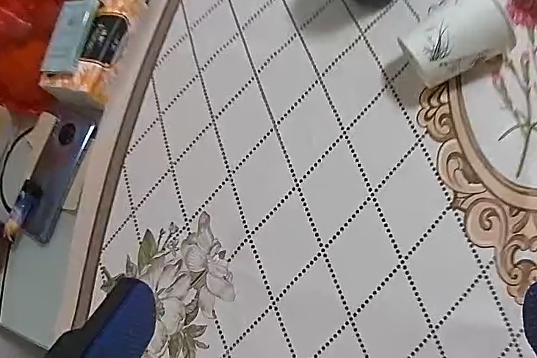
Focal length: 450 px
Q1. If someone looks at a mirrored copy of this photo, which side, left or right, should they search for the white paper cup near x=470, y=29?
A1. Left

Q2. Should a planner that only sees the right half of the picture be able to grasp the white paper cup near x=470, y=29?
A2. Yes

